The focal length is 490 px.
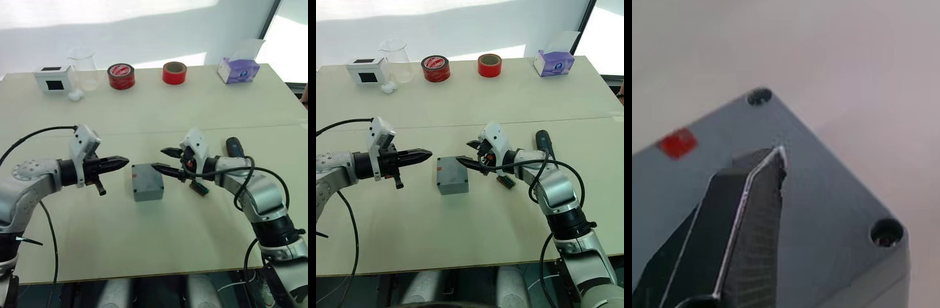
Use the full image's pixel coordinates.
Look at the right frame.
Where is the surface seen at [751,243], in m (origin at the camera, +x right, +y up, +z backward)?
(-0.005, -0.013, -0.075)

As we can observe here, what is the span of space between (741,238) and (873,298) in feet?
0.204

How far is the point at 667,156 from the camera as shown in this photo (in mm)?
146

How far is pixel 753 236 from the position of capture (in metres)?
0.076

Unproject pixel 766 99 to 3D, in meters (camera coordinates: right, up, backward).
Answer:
(-0.006, 0.017, -0.155)

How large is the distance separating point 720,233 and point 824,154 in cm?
6.9

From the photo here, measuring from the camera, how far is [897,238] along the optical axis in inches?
4.59

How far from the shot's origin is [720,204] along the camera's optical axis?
0.075 m

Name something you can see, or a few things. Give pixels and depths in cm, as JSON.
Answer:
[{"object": "lid", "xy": [721, 212], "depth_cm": 7.4}]

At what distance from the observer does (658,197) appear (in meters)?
0.136

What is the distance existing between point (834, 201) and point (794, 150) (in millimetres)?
22

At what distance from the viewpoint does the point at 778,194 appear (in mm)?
106

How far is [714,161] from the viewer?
0.141 m

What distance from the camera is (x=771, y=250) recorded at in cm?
8.9
